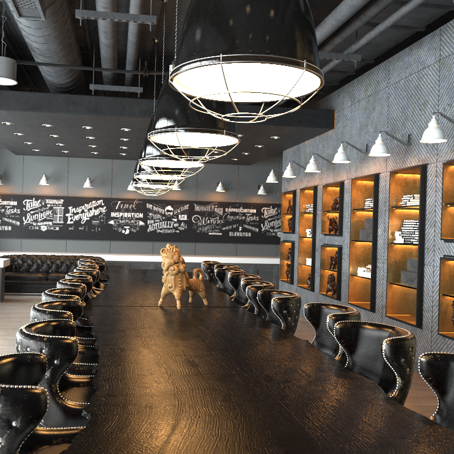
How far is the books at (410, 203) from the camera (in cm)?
657.5
